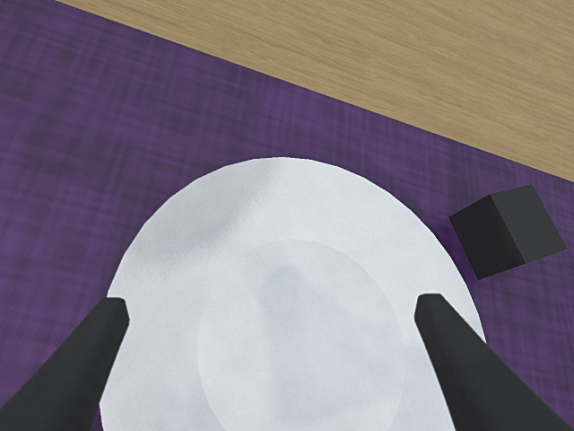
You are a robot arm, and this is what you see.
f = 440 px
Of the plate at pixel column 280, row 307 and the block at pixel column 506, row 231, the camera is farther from the block.
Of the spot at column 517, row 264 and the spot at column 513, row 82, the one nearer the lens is the spot at column 517, row 264.
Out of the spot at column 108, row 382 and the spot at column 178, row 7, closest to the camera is the spot at column 108, row 382.
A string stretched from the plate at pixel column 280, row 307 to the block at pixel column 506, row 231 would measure 0.142 metres.
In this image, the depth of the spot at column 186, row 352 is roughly 0.194 metres.
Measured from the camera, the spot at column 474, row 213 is 0.276 metres away.
